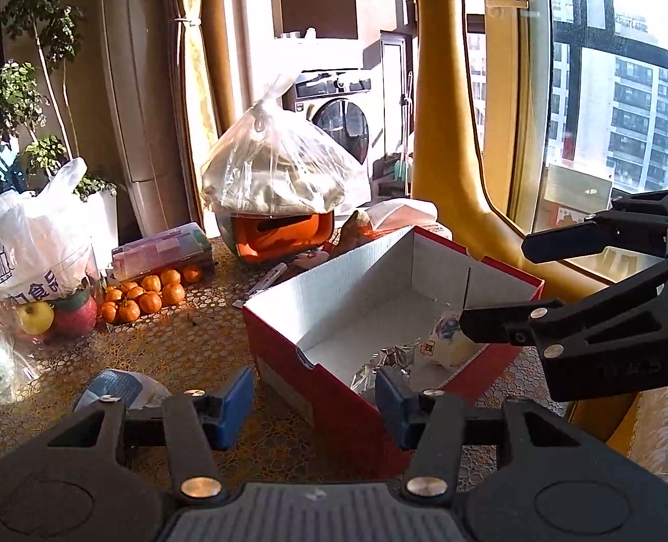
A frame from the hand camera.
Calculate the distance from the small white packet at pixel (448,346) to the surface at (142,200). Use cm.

166.2 cm

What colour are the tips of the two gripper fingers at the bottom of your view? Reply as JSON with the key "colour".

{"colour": "blue"}

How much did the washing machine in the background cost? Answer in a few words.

I can't tell from the photo.

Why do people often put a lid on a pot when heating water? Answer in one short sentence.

A lid keeps heat in, so the water boils sooner.

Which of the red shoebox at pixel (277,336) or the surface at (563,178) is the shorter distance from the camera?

the red shoebox at pixel (277,336)

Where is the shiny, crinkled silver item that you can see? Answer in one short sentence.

It is inside the open cardboard box on the table.

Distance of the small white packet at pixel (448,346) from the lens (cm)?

42.2 cm

